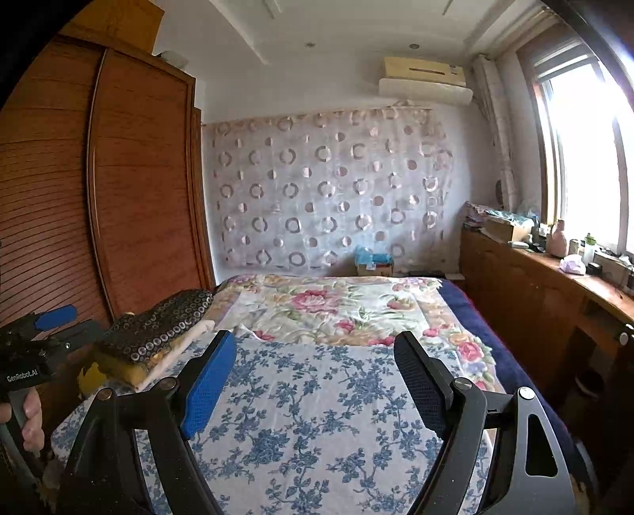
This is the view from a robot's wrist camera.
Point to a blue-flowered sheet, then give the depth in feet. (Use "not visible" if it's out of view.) 317,416, 1.0 ft
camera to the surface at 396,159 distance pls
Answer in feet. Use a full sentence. The image puts the surface at 396,159 at a depth of 6.2 ft.
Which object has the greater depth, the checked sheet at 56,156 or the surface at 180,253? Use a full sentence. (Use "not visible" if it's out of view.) not visible
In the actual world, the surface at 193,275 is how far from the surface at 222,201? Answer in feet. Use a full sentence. In the real scene, the surface at 193,275 and the surface at 222,201 are separated by 3.8 ft, point to point.
